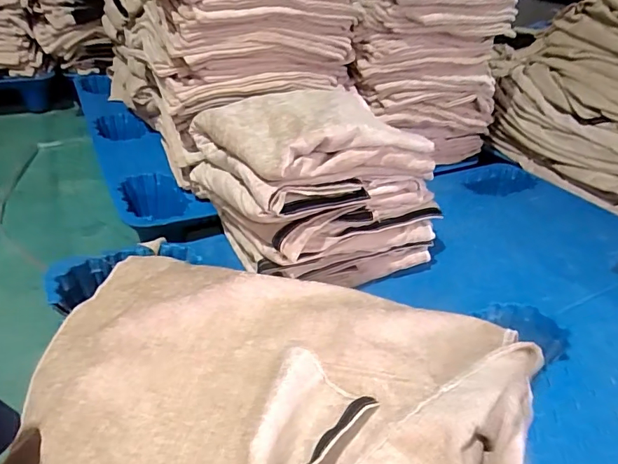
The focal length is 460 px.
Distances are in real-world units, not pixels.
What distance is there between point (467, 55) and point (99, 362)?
1.020 m

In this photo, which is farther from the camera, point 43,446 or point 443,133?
point 443,133

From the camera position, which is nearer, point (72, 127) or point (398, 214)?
point (398, 214)

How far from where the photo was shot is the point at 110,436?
1.744 feet

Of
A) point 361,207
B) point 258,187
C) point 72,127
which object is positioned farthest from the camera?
point 72,127

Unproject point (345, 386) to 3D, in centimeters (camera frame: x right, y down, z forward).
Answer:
(4.9, 20.4, 60.9)

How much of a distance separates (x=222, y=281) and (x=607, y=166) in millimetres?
957

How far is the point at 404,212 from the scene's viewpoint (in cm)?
80.1

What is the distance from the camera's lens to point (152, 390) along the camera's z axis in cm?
59.4

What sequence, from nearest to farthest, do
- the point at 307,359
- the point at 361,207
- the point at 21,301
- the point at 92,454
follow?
the point at 92,454, the point at 307,359, the point at 361,207, the point at 21,301

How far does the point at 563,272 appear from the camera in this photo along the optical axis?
87.2 centimetres

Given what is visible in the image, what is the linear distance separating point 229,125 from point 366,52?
464 millimetres

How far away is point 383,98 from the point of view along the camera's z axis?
109.4 centimetres

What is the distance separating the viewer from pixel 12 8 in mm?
1642

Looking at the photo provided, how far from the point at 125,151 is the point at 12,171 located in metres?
0.480

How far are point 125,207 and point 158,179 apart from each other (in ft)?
0.535

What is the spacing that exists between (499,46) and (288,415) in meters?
1.784

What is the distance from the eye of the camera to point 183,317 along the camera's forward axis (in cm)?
67.3

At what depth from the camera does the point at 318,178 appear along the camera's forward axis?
67.3 cm

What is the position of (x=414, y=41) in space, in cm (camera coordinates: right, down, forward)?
(23.8, -43.0, 104.0)

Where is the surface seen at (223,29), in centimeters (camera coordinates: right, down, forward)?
(-16.7, -39.4, 89.9)

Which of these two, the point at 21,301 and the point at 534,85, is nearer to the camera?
the point at 21,301

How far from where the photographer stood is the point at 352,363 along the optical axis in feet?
2.041
